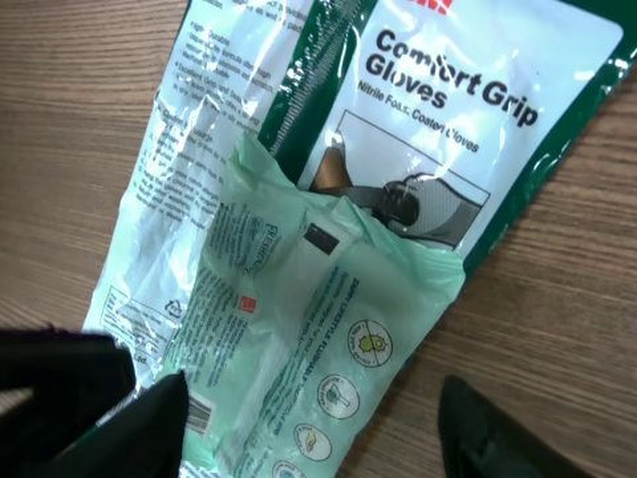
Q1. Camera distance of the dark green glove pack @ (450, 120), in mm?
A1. 124 millimeters.

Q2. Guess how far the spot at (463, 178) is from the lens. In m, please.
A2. 0.124 meters.

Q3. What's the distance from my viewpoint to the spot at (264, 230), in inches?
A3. 5.2 inches.

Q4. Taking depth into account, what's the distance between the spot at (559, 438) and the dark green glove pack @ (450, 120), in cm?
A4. 9.8 centimeters.

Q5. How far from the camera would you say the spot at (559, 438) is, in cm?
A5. 12.6 centimeters.

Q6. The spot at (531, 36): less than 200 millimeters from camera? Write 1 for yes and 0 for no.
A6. 1

